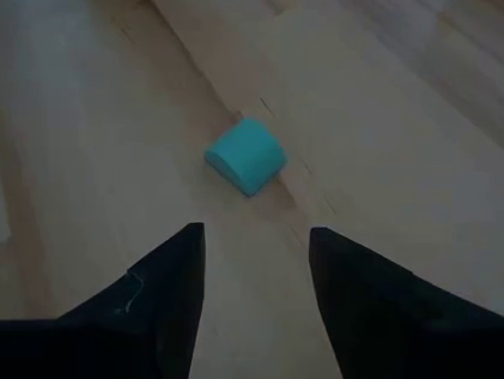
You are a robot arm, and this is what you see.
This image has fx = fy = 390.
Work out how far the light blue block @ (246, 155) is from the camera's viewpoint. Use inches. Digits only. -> 7.9
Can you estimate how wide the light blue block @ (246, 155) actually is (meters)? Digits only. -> 0.033
